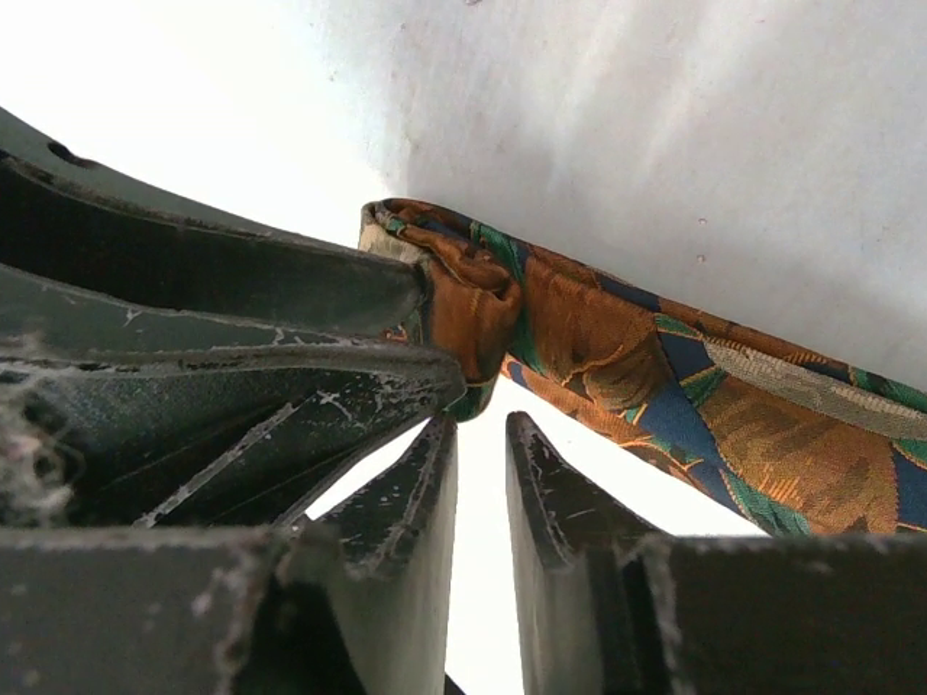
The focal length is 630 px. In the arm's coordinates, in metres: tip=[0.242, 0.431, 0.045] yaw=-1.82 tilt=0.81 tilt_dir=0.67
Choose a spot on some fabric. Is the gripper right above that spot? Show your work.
Fabric: pixel (816, 445)
Going straight down, the gripper lands at: (536, 386)
Offset right in the image ≈ 0.068 m
Offset up in the image ≈ 0.010 m (measured parallel to the ground, though from here the point appears below the landing spot)
Image right, in the arm's axes = (cos(yaw), sin(yaw)) = (cos(-1.82), sin(-1.82)) = (-0.247, -0.969)
Image up, in the arm's axes = (-sin(yaw), cos(yaw)) = (0.969, -0.247)
Move = offset right * image right + offset up * image up = 0.068 * (-0.247, -0.969) + 0.010 * (0.969, -0.247) = (-0.007, -0.068) m
Goal = tip + move = (0.242, 0.431) + (-0.007, -0.068) = (0.235, 0.363) m
Length of the move = sqrt((-0.007)^2 + (-0.068)^2) = 0.068 m
Lined up (within 0.02 m)? 0.068 >= 0.02, so no
